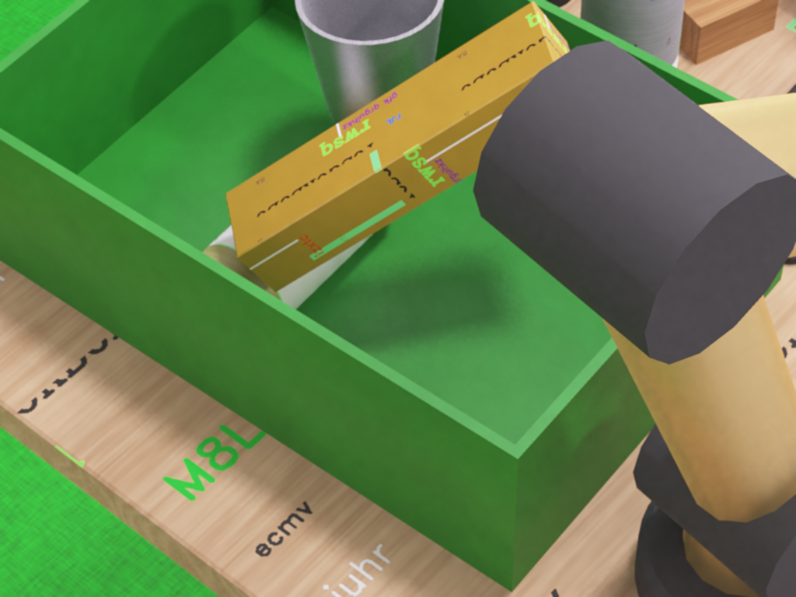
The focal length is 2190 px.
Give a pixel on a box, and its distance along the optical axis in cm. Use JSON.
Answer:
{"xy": [387, 153], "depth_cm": 111.3}

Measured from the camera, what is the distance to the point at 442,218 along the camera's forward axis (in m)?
1.27

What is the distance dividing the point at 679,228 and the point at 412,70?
489mm

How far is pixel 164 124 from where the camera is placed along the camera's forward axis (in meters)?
1.32

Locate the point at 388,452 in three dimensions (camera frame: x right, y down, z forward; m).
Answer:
(-0.005, 0.078, 1.106)

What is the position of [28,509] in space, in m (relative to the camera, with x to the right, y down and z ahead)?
(-0.340, 0.194, 2.010)

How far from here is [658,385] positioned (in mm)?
869

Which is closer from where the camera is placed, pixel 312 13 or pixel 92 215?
pixel 92 215

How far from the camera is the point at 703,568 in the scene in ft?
3.52

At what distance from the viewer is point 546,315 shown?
4.027 ft

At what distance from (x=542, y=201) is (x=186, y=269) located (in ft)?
1.28

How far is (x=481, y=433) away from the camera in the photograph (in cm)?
103.5

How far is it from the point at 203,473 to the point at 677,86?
0.33 meters

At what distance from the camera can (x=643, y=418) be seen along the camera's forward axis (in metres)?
1.16

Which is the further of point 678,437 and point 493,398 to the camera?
point 493,398

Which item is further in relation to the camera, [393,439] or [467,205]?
[467,205]

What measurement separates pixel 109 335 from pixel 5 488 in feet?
2.75

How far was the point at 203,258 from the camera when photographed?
1.10 m
